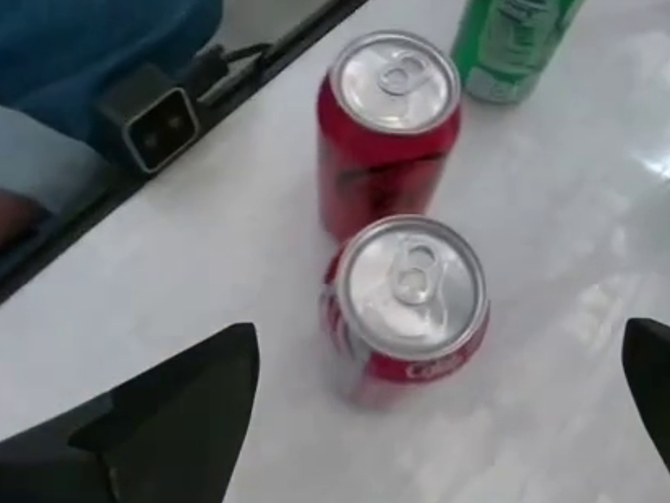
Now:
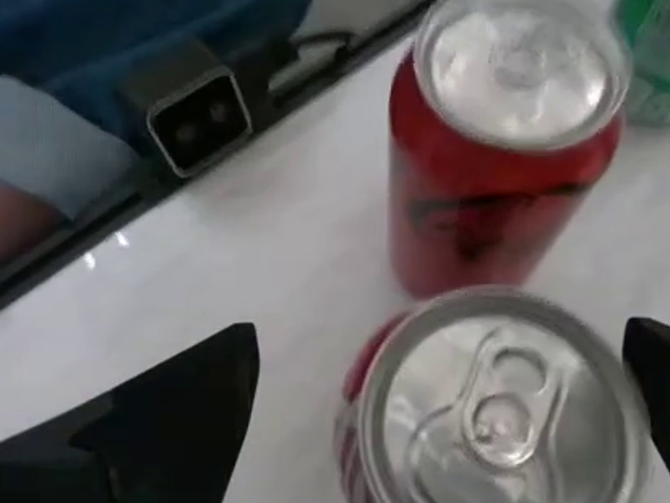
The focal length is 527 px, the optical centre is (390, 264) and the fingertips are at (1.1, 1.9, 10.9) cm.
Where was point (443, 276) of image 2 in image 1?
[362, 219]
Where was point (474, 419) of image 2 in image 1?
[399, 283]
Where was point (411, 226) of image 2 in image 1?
[336, 190]
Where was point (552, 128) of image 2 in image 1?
[420, 120]
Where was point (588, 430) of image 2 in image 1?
[458, 283]
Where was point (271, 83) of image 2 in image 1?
[206, 93]
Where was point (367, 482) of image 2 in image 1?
[345, 321]
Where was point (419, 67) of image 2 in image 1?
[334, 85]
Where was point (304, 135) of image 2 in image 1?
[237, 133]
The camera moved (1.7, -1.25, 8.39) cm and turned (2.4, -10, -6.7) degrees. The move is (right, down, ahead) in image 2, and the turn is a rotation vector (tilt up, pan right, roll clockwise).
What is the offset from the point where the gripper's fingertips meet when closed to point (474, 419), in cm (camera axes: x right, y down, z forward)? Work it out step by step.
Match in image 1: (399, 283)
Lens distortion: small
Corrected for the turn = (399, 283) rotated by (-2.4, 10, 6.7) degrees = (489, 312)
Parallax in y = 312 − 419 = -107 px
Pixels from centre = 312 − 264 = 48 px
Depth = (focal length × move down − pixels from centre × move ahead) ÷ parallax = (527 × (-1.25) − 48 × 8.39) ÷ (-107) = (-658.75 − 402.72) ÷ (-107) = -1061.47 ÷ (-107) = 9.9 cm
Right of the camera = (x − centre x) × depth ÷ focal length = (474 − 390) × 9.9 ÷ 527 = 1.6 cm
Down from the camera = (y − centre y) × depth ÷ focal length = (419 − 264) × 9.9 ÷ 527 = 2.9 cm
From the fingertips = (right, down, depth) − fingertips = (1.6, 2.9, 9.9) − (1.1, 1.9, 10.9) = (0.5, 1.0, -1.0) cm
Would the fingertips close on that exact spot? yes
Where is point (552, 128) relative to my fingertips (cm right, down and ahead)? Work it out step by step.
Match in image 1: (420, 120)
Lens distortion: small
Corrected for the turn = (420, 120) rotated by (-2.4, 10, 6.7) degrees = (529, 150)
Parallax in x = 529 − 552 = -23 px
Pixels from centre = 529 − 390 = 139 px
Depth = (focal length × move right − pixels from centre × move ahead) ÷ parallax = (527 × 1.7 − 139 × 8.39) ÷ (-23) = (895.9 − 1166.21) ÷ (-23) = -270.31 ÷ (-23) = 11.8 cm
Right of the camera = (x − centre x) × depth ÷ focal length = (552 − 390) × 11.8 ÷ 527 = 3.6 cm
Down from the camera = (y − centre y) × depth ÷ focal length = (128 − 264) × 11.8 ÷ 527 = -3.0 cm
From the fingertips = (right, down, depth) − fingertips = (3.6, -3.0, 11.8) − (1.1, 1.9, 10.9) = (2.5, -4.9, 0.9) cm
Would the fingertips close on that exact spot? no
